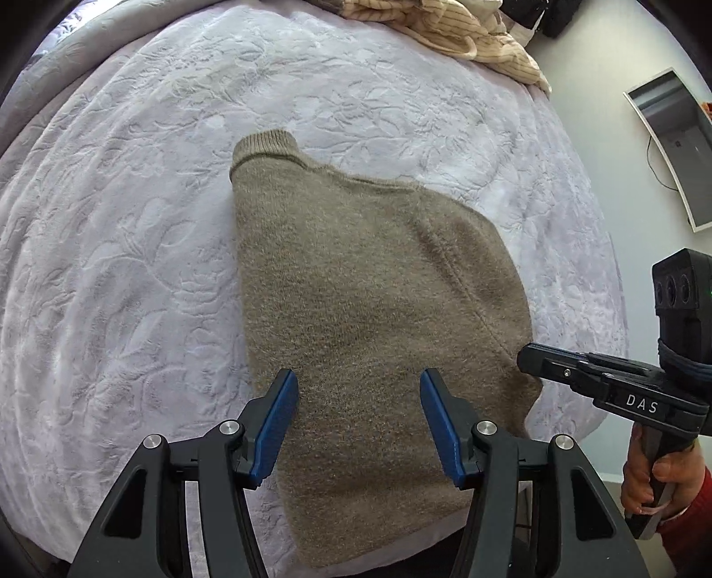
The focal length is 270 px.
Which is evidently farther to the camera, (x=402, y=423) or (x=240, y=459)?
(x=402, y=423)

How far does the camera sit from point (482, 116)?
323mm

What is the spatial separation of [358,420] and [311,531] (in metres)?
0.08

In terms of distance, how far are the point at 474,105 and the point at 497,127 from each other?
5.2 cm

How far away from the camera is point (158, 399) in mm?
134

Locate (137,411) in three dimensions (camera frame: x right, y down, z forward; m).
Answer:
(-0.143, 0.071, 0.126)

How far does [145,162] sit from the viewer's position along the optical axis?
0.15 metres

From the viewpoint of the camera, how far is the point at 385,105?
9.97 inches

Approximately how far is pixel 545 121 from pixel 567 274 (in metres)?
0.44

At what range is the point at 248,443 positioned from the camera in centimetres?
6.9

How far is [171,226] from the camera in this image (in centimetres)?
16.0

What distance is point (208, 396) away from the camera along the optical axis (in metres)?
0.15

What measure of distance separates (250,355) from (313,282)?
0.172ft

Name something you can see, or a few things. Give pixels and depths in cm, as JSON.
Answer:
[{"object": "lilac embossed bedspread", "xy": [133, 222], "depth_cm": 14.7}, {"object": "taupe knit sweater", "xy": [356, 266], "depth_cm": 16.5}]

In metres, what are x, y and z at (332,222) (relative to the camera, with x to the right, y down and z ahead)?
(-0.016, -0.051, 0.171)

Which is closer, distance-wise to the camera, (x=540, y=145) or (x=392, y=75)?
(x=392, y=75)

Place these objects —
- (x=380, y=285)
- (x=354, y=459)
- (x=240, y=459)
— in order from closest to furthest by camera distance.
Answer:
(x=240, y=459)
(x=354, y=459)
(x=380, y=285)

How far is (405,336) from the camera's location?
0.533ft
